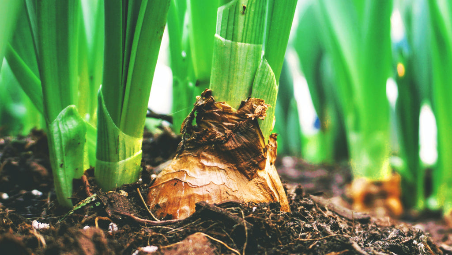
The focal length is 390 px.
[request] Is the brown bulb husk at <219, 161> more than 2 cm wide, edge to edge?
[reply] Yes
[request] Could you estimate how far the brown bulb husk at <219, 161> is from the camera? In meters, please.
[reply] 0.120
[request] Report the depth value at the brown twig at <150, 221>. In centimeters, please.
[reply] 10.9
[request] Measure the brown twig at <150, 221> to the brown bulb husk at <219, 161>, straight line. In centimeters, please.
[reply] 2.7
